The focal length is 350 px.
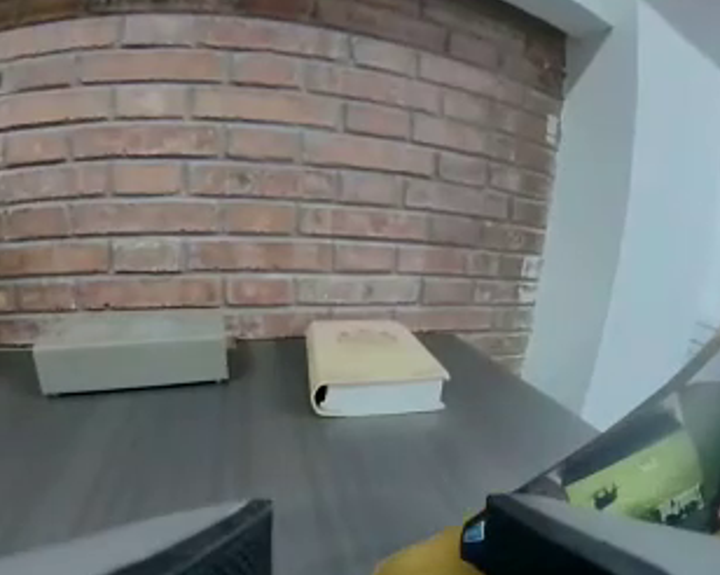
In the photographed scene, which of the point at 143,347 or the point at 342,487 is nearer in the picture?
the point at 342,487

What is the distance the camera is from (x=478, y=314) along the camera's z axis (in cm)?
73.0

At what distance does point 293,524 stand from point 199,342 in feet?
0.873

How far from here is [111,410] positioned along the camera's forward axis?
352mm

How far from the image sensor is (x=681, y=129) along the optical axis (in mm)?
559

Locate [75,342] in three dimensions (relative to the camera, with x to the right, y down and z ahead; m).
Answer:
(-0.350, 0.058, 0.367)

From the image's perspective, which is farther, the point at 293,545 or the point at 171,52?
the point at 171,52

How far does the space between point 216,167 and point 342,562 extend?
0.548m

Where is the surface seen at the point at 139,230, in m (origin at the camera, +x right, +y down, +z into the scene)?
(-0.349, -0.097, 0.515)

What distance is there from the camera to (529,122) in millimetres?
674

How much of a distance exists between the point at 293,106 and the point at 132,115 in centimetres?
25.2

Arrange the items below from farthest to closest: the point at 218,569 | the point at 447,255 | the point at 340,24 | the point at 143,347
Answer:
the point at 447,255, the point at 340,24, the point at 143,347, the point at 218,569

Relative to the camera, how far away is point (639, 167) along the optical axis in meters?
0.543

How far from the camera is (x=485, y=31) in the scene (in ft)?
1.984

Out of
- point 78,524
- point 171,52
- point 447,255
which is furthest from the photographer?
point 447,255

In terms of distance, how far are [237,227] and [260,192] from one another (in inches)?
2.66

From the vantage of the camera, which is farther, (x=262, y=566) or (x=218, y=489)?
(x=218, y=489)

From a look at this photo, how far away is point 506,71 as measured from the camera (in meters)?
0.635

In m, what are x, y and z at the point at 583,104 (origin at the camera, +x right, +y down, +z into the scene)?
(0.459, -0.398, 0.635)

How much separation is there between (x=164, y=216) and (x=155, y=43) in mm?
276

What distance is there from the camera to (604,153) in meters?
0.597

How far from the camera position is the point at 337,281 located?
0.627 metres

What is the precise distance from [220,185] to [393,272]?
1.092 feet
